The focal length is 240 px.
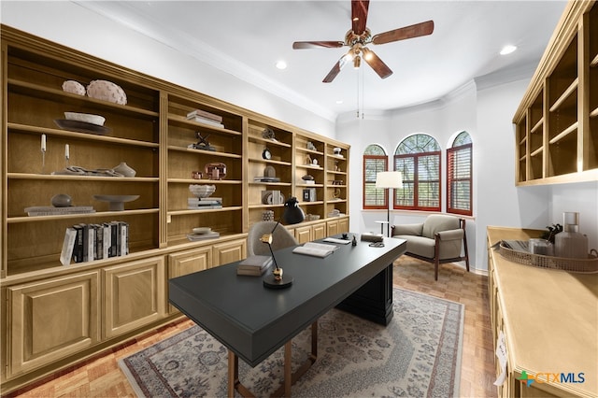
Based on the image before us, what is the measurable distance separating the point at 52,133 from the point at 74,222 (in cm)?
77

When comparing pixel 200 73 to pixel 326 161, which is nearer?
pixel 200 73

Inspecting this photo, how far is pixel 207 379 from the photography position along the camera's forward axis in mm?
1688

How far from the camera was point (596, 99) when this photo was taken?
1.14 meters

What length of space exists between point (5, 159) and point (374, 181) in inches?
212

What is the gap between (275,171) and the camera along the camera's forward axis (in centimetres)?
392

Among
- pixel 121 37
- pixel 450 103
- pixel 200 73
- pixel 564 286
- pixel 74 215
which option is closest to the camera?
pixel 564 286

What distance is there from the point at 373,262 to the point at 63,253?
7.65 ft

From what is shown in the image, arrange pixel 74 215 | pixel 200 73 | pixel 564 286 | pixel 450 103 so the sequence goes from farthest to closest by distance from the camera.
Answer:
pixel 450 103
pixel 200 73
pixel 74 215
pixel 564 286

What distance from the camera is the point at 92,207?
6.68 ft

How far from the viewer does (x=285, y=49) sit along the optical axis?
2.92 metres

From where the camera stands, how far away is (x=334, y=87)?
4.06 metres

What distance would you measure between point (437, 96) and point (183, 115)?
435cm

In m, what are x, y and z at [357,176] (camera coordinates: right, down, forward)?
(1.33, -0.52, 5.45)

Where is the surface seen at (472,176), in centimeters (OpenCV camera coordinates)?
(293, -39, 405)

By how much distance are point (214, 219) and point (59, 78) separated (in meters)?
1.92

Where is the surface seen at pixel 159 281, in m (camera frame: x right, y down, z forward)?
(-1.32, 0.78, 2.27)

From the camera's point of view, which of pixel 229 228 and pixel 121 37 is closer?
pixel 121 37

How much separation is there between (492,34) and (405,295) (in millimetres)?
3159

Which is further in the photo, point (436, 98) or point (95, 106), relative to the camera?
point (436, 98)

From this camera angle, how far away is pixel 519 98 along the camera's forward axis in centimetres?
337

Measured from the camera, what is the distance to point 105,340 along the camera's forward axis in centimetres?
195

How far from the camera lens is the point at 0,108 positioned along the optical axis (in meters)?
1.55
